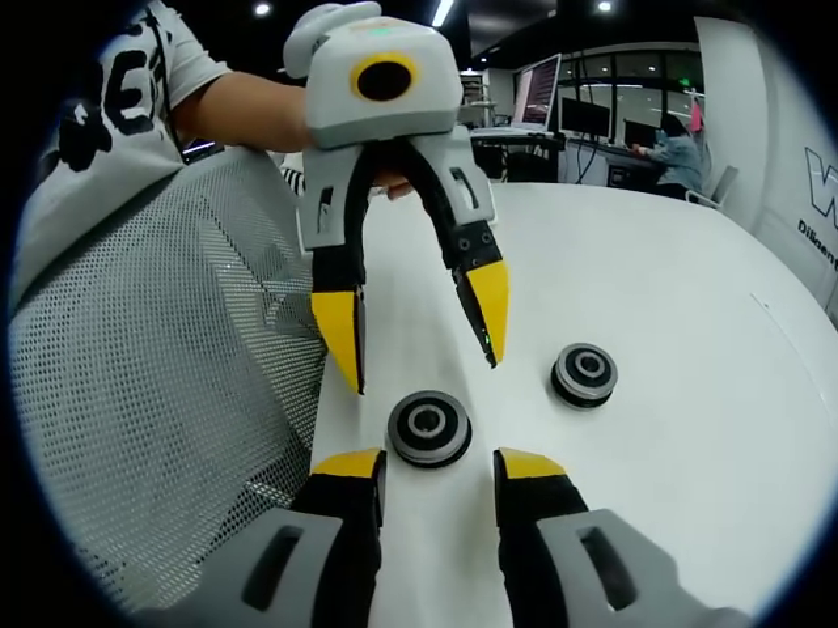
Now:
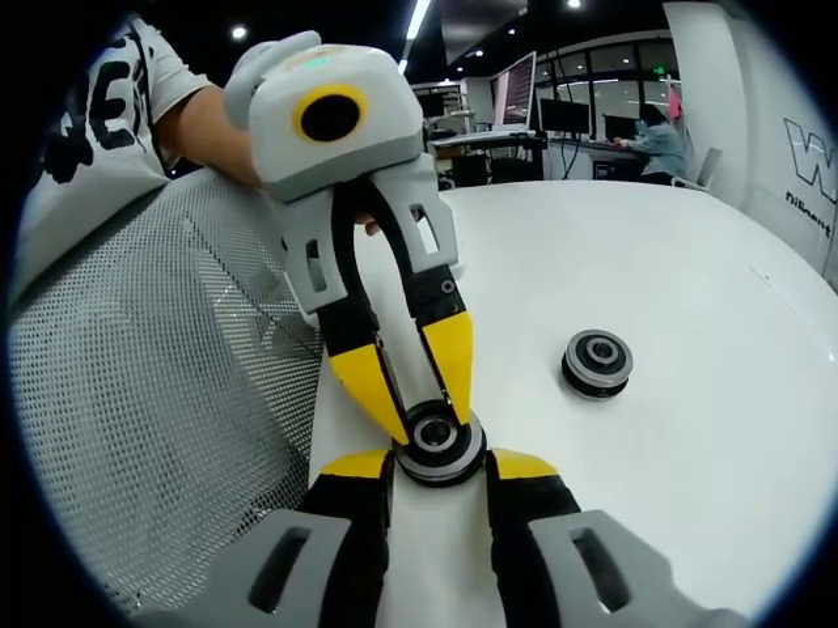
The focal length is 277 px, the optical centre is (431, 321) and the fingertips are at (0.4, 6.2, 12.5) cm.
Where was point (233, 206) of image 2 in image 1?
[249, 188]
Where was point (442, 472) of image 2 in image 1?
[431, 455]
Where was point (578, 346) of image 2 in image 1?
[567, 358]
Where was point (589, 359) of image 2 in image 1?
[577, 372]
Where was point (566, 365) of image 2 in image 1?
[555, 376]
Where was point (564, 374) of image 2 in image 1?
[553, 384]
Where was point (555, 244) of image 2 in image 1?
[561, 251]
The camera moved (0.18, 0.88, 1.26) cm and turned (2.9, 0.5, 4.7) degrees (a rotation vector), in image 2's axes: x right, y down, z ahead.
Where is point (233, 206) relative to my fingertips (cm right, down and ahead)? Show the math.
In image 1: (249, 188)
Lens distortion: too large to triangulate
Estimated depth ≈ 18.5 cm
Right of the camera ≈ -17.7 cm
Down from the camera ≈ -10.3 cm
From the fingertips = (right, down, depth) − fingertips = (-17.7, -10.3, 18.5) − (0.4, 6.2, 12.5) = (-18.1, -16.5, 6.0) cm
Would closing now pinch that exact spot? no
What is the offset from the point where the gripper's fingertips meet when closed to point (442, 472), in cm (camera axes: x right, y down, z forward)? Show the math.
In image 1: (431, 455)
Lens distortion: too large to triangulate
Estimated depth ≈ 10.5 cm
Right of the camera ≈ 0.4 cm
Down from the camera ≈ 6.4 cm
From the fingertips = (right, down, depth) − fingertips = (0.4, 6.4, 10.5) − (0.4, 6.2, 12.5) = (0.0, 0.2, -2.0) cm
Would closing now pinch that exact spot? yes
